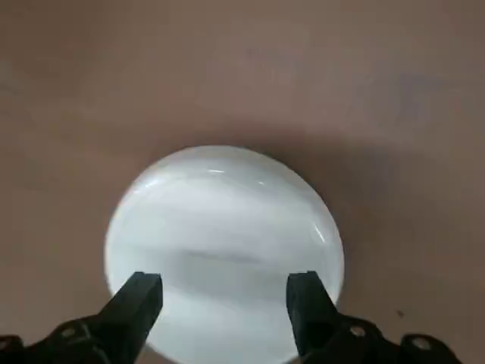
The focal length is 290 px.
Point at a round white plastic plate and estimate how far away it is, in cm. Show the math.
Pixel: (220, 219)
Edge pixels: (105, 255), (342, 255)
Span in pixels = 342 − 105 = 237 px
Actual span ≈ 16.9 cm
Depth = focal length × actual span ÷ span in pixels = 290 × 16.9 ÷ 237 = 20.7 cm
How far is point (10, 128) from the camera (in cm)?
23.5
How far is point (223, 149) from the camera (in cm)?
20.1
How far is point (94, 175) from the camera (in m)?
0.232
